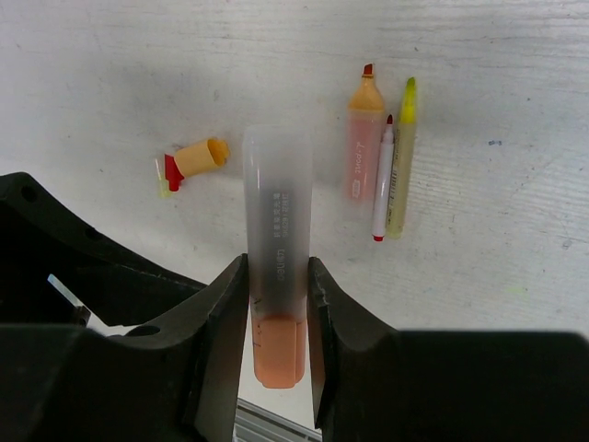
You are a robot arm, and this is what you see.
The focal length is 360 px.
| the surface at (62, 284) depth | 191 millimetres. |
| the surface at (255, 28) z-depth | 240 millimetres. |
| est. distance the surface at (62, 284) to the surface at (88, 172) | 224 millimetres. |
